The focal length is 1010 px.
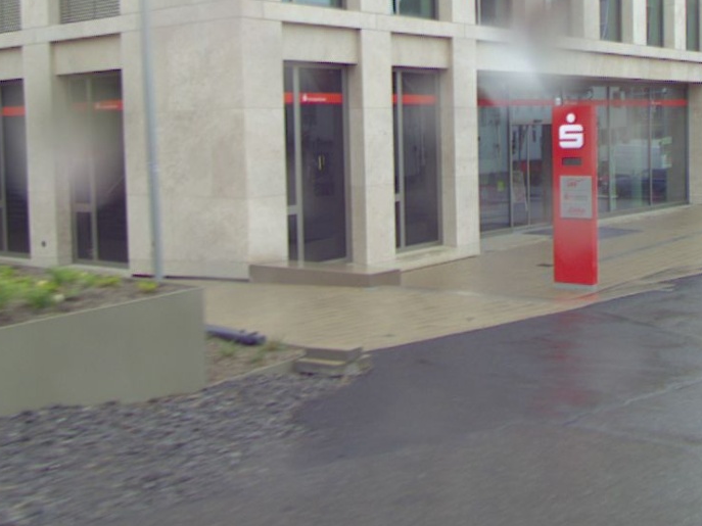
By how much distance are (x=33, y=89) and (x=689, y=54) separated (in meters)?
18.0

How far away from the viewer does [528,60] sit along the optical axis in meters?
20.9

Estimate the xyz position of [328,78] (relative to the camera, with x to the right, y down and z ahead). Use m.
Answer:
(-0.37, -2.87, 16.18)

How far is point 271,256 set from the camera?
14.9m

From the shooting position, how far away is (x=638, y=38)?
81.4 feet

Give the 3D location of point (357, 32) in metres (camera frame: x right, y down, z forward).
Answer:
(0.10, -3.64, 16.38)

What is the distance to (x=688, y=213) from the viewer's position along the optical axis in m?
26.3

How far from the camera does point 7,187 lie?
62.0 ft

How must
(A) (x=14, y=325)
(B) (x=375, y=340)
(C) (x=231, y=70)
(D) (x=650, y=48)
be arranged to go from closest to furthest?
1. (A) (x=14, y=325)
2. (B) (x=375, y=340)
3. (C) (x=231, y=70)
4. (D) (x=650, y=48)

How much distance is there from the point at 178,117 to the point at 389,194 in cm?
392

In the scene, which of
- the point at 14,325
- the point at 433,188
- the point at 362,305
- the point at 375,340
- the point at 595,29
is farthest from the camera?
the point at 595,29

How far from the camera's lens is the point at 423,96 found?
60.2ft

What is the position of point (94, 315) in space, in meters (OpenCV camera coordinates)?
(-1.52, 0.29, 6.01)

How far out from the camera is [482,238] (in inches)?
858

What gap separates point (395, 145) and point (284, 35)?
3171mm

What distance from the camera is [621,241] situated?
21030 mm

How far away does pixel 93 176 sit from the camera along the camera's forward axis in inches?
675

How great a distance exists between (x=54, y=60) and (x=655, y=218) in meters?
15.1

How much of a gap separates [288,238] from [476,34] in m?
6.37

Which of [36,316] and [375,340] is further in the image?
[375,340]

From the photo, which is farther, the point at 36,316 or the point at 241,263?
the point at 241,263

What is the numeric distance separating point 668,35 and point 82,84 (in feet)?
55.0
